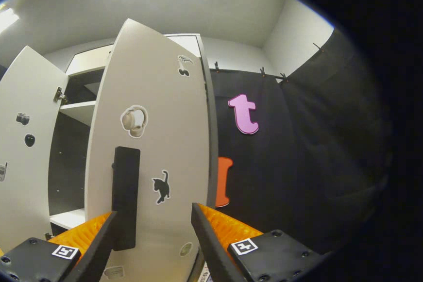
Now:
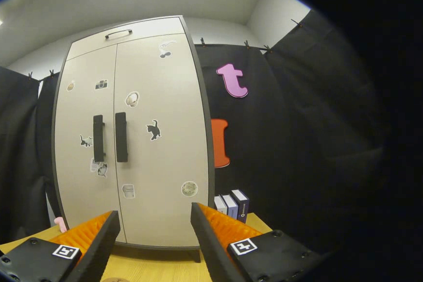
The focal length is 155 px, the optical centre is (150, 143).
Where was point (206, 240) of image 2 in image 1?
on the gripper
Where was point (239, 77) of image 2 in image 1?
[251, 111]
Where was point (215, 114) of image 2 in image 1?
[222, 151]
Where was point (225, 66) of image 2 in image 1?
[238, 97]
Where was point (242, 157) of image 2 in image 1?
[242, 197]
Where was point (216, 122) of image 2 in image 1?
[221, 160]
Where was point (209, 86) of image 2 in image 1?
[220, 118]
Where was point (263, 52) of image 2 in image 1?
[279, 81]
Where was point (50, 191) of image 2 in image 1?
hidden
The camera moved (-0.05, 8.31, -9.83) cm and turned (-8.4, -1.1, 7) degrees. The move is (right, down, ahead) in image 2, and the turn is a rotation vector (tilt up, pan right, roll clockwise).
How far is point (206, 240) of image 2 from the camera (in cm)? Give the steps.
In image 1: it moves with the camera, so can't triangulate
Estimated depth ≈ 8.7 cm
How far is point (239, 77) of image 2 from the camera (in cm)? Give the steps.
In image 1: (251, 111)
Lens distortion: too large to triangulate
Estimated depth ≈ 81.5 cm
